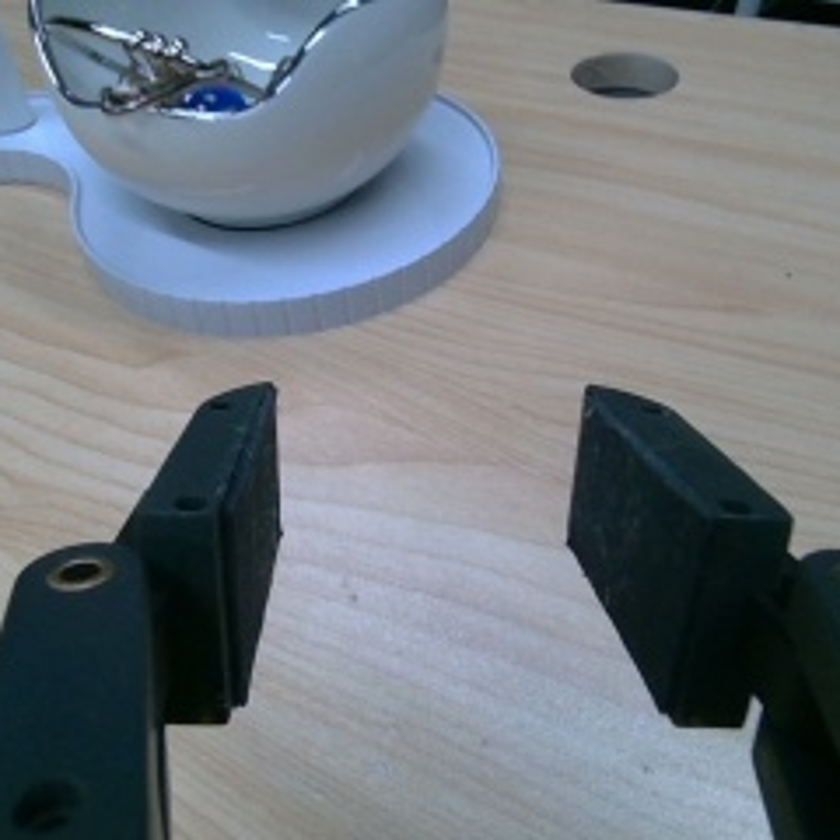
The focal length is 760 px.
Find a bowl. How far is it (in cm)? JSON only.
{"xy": [246, 103], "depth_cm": 21.7}
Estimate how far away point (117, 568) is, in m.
0.069
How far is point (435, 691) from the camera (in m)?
0.172
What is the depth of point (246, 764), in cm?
16.4
